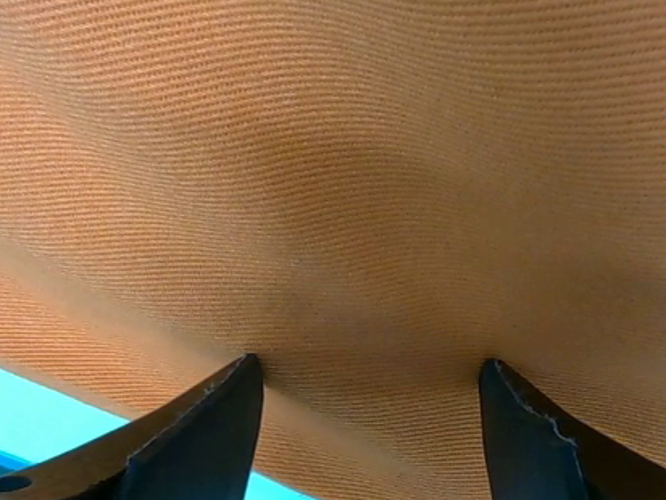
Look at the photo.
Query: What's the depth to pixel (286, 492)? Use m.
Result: 0.196 metres
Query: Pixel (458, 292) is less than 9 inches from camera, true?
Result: yes
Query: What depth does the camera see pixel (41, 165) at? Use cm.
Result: 14.6 centimetres
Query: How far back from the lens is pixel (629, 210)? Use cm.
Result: 11.2 centimetres
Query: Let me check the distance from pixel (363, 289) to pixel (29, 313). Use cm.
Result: 10.1 centimetres
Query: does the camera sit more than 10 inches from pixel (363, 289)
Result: no
